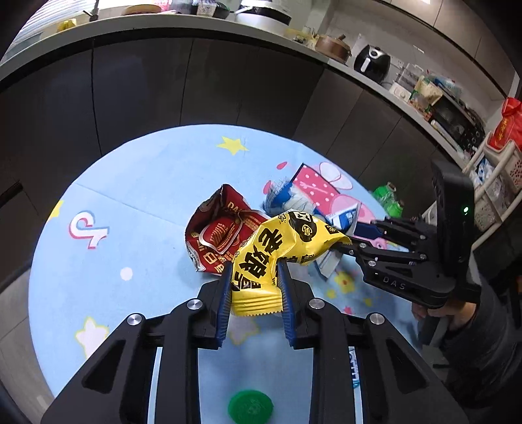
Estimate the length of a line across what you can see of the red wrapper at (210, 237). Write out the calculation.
True size ~ 7.0 cm
Opposite edges: (191, 260), (244, 199)
Apparent size = sqrt((244 - 191)**2 + (260 - 199)**2) = 81 px
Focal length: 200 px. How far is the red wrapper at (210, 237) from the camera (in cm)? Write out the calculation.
Distance = focal length * true size / apparent size = 200 * 7.0 / 81 = 17.3 cm
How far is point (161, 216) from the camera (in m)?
0.199
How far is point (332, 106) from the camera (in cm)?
117.4
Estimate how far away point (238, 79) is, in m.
0.725
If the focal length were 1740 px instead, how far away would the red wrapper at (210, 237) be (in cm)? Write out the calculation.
Distance = focal length * true size / apparent size = 1740 * 7.0 / 81 = 150.4 cm
